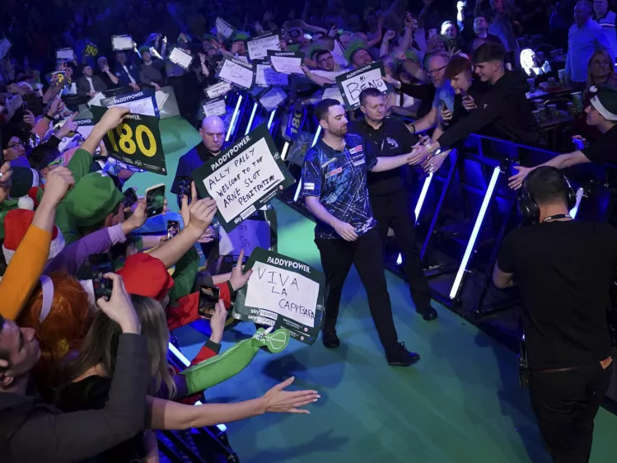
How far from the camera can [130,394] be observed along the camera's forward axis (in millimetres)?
2403

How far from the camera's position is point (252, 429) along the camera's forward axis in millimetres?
4967

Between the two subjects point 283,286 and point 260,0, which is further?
point 260,0

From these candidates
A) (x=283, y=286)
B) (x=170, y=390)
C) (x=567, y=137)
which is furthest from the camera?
(x=567, y=137)

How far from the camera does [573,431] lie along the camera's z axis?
343 cm

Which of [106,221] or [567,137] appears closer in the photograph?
[106,221]

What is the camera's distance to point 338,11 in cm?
1593

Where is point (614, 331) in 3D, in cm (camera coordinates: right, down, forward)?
(159, 52, 351)

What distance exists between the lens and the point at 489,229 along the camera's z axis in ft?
21.6

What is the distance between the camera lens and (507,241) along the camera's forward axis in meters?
3.43

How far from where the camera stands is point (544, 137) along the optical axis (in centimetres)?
710

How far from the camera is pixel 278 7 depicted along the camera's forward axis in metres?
20.0

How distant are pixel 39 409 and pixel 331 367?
3.60m

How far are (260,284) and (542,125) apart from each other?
4.74m

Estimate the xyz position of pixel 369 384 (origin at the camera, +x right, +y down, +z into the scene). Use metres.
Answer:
(0.48, 1.20, 5.40)

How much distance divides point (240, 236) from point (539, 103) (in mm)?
4460

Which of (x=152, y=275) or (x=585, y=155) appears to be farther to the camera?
(x=585, y=155)

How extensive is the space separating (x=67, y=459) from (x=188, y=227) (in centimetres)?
171

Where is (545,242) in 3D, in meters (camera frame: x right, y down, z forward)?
(1.14, 0.05, 3.25)

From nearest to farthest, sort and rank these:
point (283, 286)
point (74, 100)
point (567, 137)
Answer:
1. point (283, 286)
2. point (567, 137)
3. point (74, 100)

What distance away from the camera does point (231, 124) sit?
13306 millimetres

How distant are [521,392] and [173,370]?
279 cm

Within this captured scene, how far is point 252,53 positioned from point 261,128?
252 inches
